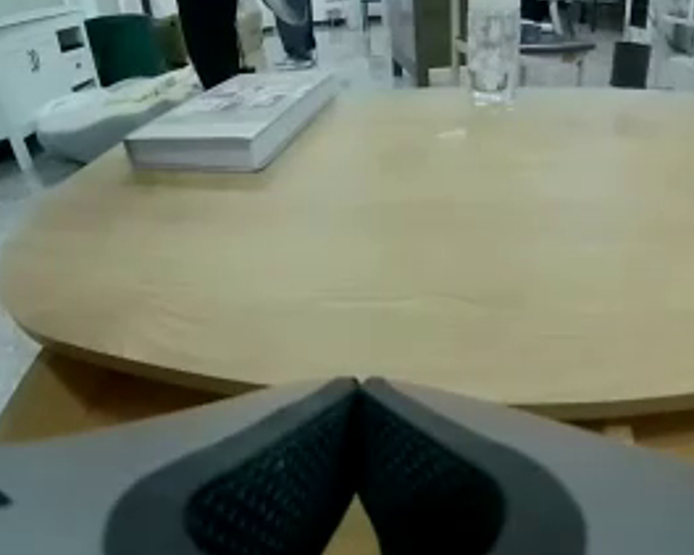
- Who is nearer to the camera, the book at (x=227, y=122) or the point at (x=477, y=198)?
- the point at (x=477, y=198)
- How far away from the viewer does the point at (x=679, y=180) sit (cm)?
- 28 centimeters
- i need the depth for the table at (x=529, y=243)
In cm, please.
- 25 centimeters
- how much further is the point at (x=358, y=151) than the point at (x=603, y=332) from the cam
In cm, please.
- 20 centimeters
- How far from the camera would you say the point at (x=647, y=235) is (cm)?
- 24 centimeters
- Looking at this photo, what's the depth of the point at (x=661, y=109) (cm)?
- 41 centimeters
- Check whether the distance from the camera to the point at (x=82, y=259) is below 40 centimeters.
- yes
